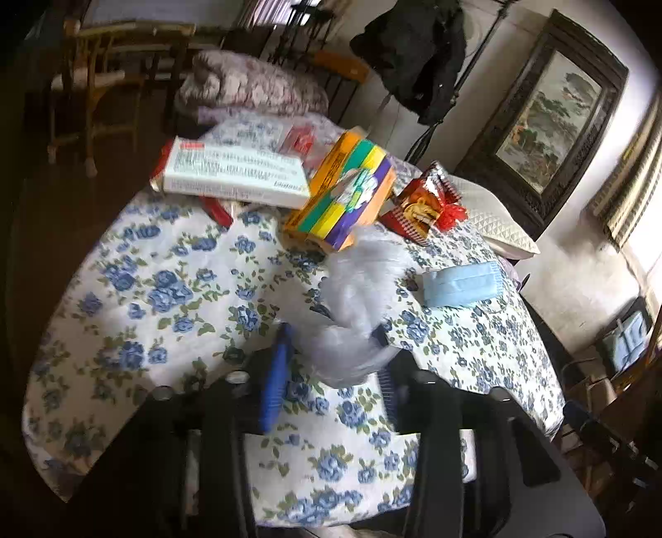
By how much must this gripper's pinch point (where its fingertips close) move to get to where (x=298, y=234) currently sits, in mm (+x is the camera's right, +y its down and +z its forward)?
(-23, -56, 46)

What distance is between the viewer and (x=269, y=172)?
0.531 feet

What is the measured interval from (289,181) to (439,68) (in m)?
1.232

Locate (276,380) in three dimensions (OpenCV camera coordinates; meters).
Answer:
(-0.019, 0.039, 0.079)

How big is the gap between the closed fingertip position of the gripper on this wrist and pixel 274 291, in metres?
0.043

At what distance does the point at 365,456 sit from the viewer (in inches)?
3.89

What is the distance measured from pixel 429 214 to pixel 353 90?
5.602 ft

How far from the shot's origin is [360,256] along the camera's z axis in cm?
11.5

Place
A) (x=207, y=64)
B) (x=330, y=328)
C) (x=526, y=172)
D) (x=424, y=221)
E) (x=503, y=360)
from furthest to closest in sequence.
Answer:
(x=526, y=172), (x=207, y=64), (x=424, y=221), (x=503, y=360), (x=330, y=328)

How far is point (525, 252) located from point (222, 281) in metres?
0.738

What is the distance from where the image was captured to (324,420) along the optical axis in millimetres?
106

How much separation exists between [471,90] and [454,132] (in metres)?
0.294

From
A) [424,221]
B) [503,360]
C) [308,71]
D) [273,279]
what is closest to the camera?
[273,279]

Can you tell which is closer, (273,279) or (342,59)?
(273,279)

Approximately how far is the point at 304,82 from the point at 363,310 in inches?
61.27

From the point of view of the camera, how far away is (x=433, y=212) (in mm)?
258

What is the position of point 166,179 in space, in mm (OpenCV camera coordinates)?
(-98, -51, 123)

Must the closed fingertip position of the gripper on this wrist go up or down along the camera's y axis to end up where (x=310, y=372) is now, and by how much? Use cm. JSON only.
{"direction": "down", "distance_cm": 2.0}

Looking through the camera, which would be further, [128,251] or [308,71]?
[308,71]

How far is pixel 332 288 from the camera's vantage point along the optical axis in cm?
11.1

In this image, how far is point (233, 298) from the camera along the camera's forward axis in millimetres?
134

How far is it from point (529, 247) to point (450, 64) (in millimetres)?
952

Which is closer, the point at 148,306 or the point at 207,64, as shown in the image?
the point at 148,306

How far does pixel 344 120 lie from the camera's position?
5.328ft

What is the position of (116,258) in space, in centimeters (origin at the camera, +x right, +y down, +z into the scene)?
(-12.7, -0.4, 11.1)

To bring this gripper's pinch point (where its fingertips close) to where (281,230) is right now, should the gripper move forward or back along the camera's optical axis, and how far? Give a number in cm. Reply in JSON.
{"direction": "forward", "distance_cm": 6.1}

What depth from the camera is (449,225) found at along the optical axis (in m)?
0.324
